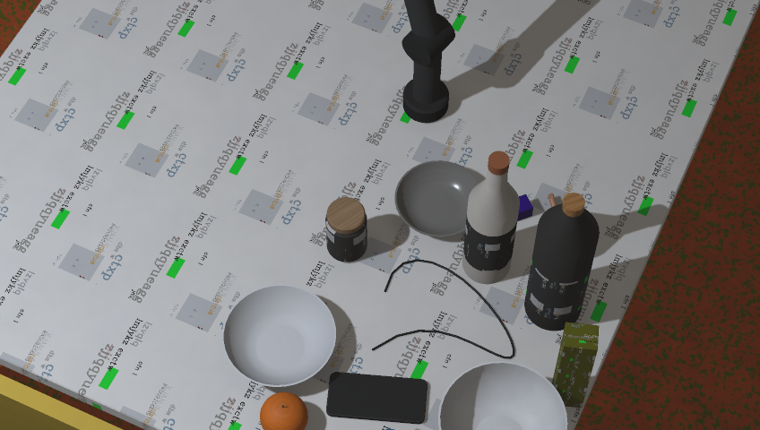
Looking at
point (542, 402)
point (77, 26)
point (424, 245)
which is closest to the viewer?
point (542, 402)

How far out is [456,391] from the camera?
7.662 ft

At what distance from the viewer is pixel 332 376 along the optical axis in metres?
2.390

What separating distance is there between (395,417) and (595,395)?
32.55 inches

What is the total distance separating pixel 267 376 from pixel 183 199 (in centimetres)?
35.0

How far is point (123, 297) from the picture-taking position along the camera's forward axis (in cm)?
246.6

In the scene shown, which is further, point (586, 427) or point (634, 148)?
point (586, 427)

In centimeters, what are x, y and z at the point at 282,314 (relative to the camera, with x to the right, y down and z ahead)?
(-14.9, 15.3, 244.2)

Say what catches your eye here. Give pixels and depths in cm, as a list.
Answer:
- box (575,362): 224.2 cm

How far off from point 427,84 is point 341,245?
0.311m

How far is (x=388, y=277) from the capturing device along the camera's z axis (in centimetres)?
248.5

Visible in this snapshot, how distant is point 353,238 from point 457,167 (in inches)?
9.16

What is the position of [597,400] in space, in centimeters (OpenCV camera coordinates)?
(42.0, 35.9, 307.5)

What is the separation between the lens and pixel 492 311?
8.046ft

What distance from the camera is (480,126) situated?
8.624 ft

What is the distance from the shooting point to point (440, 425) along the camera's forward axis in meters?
2.281

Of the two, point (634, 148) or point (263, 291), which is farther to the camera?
point (634, 148)

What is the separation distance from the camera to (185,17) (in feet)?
8.997
